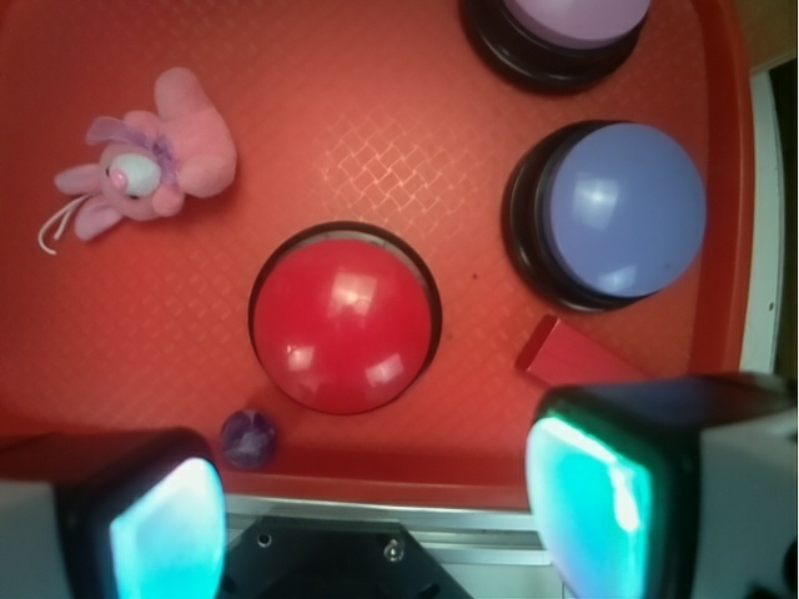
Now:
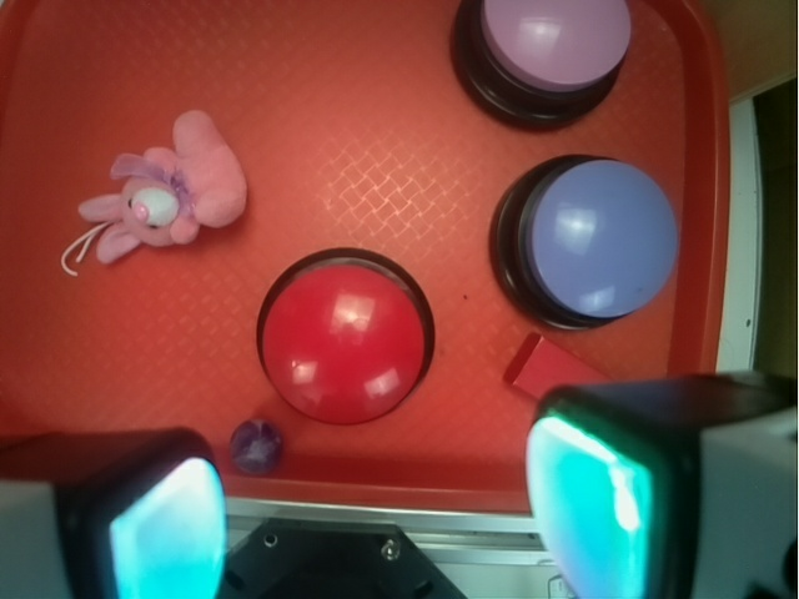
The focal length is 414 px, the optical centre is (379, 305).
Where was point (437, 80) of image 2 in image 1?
[445, 40]
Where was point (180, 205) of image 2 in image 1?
[162, 172]
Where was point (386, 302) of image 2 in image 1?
[389, 281]
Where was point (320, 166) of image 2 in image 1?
[316, 133]
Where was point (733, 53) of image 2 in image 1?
[756, 19]
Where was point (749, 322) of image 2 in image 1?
[772, 306]
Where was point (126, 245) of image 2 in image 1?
[107, 220]
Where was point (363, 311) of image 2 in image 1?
[364, 291]
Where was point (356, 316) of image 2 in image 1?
[356, 297]
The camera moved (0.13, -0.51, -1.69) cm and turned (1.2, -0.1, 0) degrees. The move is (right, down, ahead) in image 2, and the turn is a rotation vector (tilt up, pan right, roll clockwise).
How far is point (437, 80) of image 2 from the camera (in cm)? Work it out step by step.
In image 1: (445, 40)
Lens distortion: too large to triangulate
Depth by eye ~ 20.6 cm
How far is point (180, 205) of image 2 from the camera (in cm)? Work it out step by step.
In image 1: (162, 172)
Lens distortion: small
Without the rotation = (162, 172) rotated by (-1.2, 0.1, 0) degrees = (164, 182)
Disparity in y = 182 - 205 = -23 px
Pixels from centre = 182 - 305 = -123 px
Depth = (focal length * move down - pixels from centre * move ahead) / disparity = (414 * (-0.51) - (-123) * (-1.69)) / (-23) = (-211.14 - 207.87) / (-23) = -419.01 / (-23) = 18.2 cm
